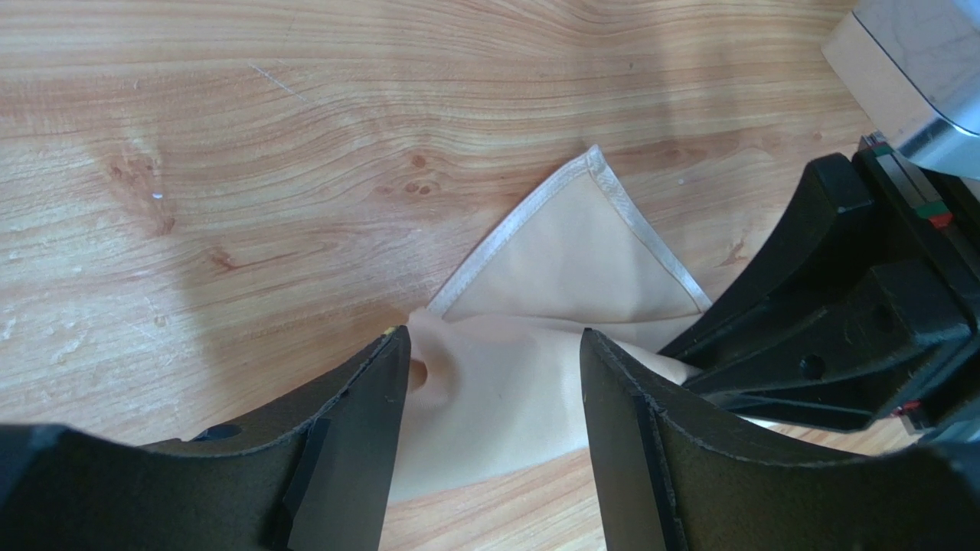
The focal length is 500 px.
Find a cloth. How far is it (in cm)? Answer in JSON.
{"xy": [573, 268], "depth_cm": 23.2}
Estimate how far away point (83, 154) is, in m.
0.145
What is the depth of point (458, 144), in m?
0.202
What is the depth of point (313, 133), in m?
0.175
